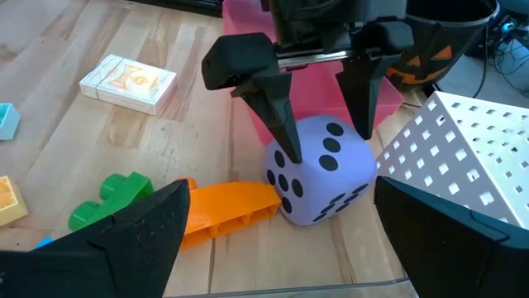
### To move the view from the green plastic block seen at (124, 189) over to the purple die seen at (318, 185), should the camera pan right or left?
right

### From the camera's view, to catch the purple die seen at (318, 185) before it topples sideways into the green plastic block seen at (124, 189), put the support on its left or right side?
left

